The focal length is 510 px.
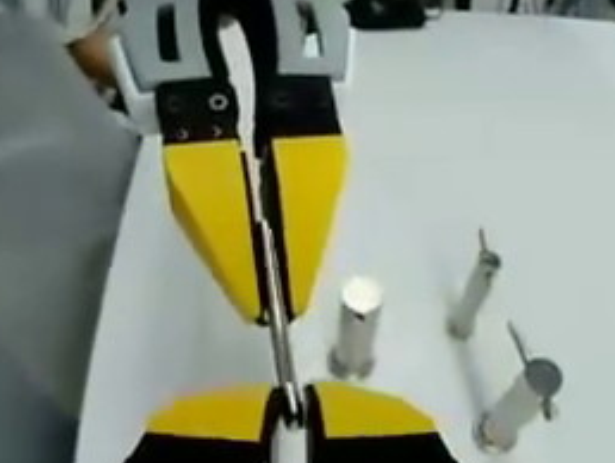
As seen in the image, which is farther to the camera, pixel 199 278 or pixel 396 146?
pixel 396 146

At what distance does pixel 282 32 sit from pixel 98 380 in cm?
21.2

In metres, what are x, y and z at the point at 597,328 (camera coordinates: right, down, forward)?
(0.184, 0.067, 0.282)

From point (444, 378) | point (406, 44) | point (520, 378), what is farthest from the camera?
point (406, 44)

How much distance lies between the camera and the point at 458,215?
13.85 inches

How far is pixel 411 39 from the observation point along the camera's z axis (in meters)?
0.553

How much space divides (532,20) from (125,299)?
0.634 m

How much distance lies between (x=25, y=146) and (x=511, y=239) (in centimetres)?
33.9

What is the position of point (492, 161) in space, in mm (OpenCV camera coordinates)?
(153, -55, 396)

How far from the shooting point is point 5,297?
257 mm

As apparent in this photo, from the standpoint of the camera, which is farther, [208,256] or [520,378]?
[520,378]

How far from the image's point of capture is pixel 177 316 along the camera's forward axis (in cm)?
29.0

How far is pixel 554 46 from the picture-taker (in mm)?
562

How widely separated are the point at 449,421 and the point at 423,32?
1.551 ft

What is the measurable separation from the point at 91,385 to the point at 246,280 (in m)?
0.185

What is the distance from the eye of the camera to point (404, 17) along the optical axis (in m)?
0.566

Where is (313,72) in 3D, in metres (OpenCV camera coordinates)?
(0.002, -0.046, 0.143)

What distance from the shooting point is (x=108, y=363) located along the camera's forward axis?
26.4 centimetres

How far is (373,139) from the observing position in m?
0.414

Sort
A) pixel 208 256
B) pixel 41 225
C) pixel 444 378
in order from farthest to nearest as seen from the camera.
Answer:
pixel 41 225 → pixel 444 378 → pixel 208 256

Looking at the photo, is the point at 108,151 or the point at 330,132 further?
the point at 108,151

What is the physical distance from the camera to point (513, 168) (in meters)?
0.391

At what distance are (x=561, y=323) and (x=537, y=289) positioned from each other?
29mm
